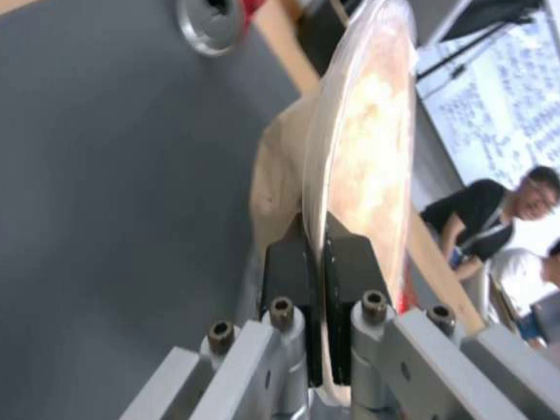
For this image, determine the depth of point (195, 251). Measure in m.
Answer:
0.185 m
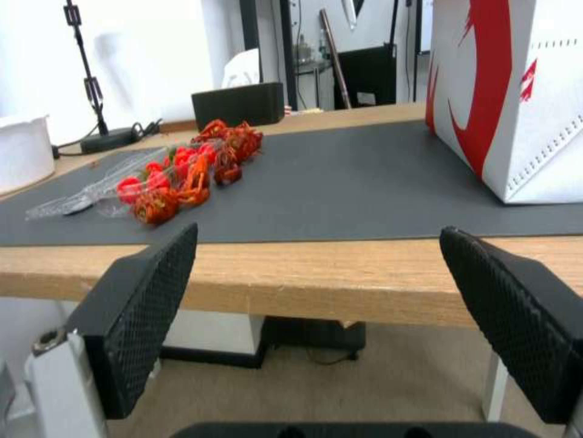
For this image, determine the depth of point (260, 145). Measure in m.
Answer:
0.561 m
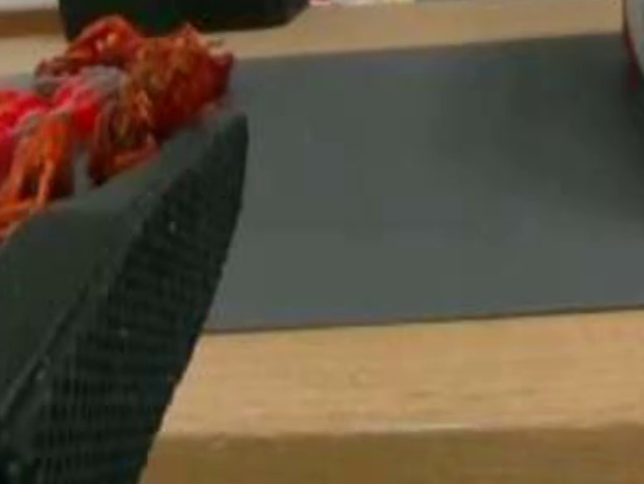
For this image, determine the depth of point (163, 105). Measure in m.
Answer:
0.523 m
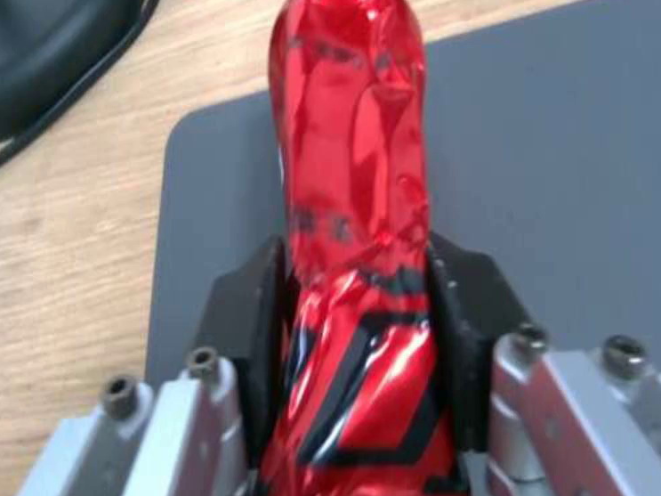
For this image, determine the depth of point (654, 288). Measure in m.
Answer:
0.151 m
